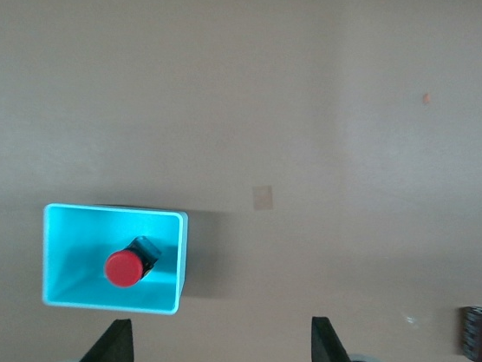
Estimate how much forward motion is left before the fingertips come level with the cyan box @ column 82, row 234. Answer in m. 0.237 metres
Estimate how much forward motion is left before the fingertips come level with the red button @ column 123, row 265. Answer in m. 0.171 metres
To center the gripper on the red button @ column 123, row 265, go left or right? left
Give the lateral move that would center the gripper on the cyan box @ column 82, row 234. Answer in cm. 18.4 centimetres to the left
